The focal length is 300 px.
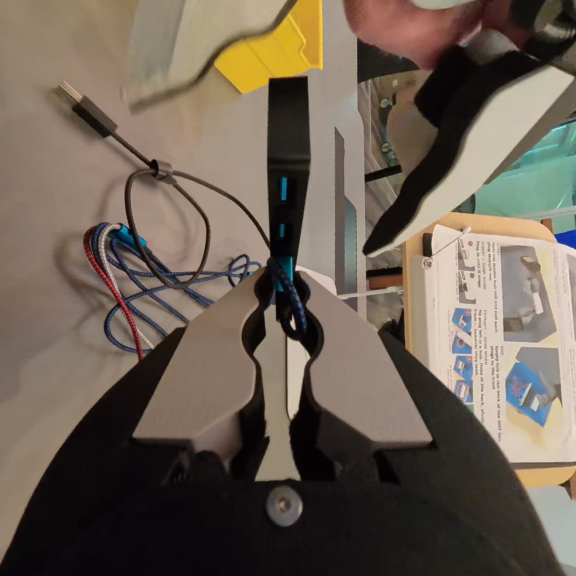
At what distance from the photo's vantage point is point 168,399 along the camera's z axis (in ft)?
0.230

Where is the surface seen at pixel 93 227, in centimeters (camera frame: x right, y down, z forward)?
(-13.2, -4.0, 20.2)

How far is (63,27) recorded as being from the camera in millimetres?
212

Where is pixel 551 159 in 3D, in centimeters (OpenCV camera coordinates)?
(383.0, -183.7, 450.1)

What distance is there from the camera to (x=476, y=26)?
0.117 meters

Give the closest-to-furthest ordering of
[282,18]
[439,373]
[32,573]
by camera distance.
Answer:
[32,573] → [282,18] → [439,373]

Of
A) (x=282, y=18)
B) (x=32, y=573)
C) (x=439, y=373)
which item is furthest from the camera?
(x=439, y=373)

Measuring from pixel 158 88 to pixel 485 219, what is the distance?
1.445 ft

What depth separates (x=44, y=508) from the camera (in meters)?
0.050

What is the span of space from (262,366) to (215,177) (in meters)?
0.222

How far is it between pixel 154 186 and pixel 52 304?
127 millimetres

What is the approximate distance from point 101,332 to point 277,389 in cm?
23.4

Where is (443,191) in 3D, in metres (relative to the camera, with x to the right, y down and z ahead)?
(0.064, -0.039, 0.126)

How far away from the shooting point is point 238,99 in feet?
1.216

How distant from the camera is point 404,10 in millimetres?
108

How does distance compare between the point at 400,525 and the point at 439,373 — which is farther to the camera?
the point at 439,373

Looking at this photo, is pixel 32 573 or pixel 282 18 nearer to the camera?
pixel 32 573

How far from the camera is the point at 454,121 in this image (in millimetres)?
113

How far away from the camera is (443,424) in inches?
2.61

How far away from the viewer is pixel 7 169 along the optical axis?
177 millimetres

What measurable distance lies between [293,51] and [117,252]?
0.866ft

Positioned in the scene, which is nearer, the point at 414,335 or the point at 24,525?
the point at 24,525

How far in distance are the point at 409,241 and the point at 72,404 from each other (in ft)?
1.218
